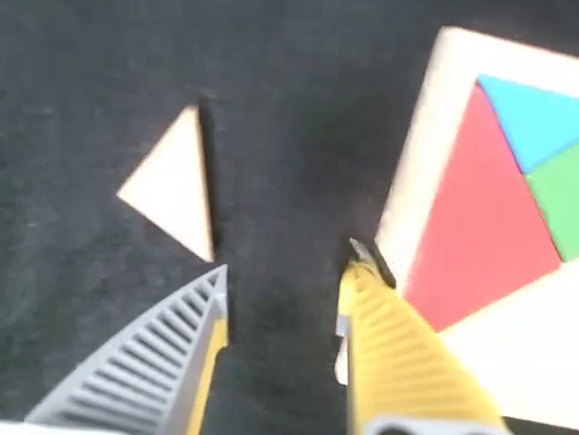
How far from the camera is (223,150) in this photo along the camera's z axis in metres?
0.150

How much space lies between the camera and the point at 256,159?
153 mm

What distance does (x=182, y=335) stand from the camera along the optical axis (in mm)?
102

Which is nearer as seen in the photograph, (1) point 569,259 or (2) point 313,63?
(2) point 313,63

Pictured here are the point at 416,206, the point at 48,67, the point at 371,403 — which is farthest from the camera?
the point at 416,206

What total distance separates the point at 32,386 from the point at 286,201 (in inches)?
4.27

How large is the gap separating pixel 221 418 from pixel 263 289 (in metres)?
0.054

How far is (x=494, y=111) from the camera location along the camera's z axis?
150mm

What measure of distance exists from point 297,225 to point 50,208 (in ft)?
0.248

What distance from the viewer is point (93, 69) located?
13.4 cm

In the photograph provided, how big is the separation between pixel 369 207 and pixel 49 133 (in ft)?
0.324

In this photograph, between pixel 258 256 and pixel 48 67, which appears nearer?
pixel 48 67

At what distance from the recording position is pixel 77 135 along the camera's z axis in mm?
139

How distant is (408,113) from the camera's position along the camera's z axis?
0.152 meters

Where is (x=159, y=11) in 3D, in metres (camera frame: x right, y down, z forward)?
(-0.036, -0.057, 0.135)

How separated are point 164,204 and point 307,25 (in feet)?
0.219

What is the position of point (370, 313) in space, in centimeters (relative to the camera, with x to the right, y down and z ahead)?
(1.8, 2.1, 11.2)

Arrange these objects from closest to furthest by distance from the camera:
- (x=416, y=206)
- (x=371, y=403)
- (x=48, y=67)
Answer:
(x=371, y=403) < (x=48, y=67) < (x=416, y=206)

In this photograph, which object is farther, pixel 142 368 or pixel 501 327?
pixel 501 327

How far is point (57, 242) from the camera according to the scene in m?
0.150

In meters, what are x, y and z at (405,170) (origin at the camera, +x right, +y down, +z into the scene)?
(0.035, -0.014, 0.155)

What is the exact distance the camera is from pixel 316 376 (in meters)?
0.177
